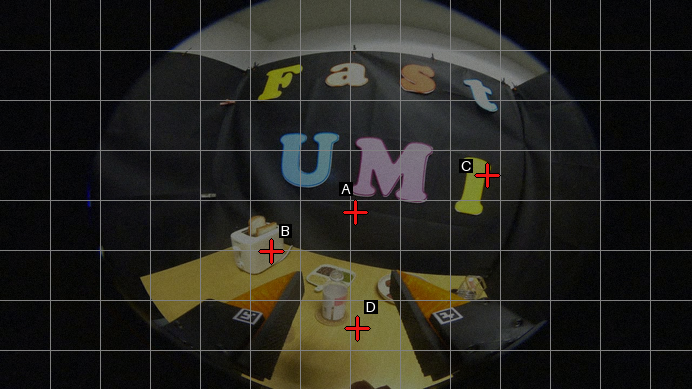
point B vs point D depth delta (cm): 28.4
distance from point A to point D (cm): 56.6
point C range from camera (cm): 65.2
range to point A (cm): 80.7
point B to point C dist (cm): 102.9
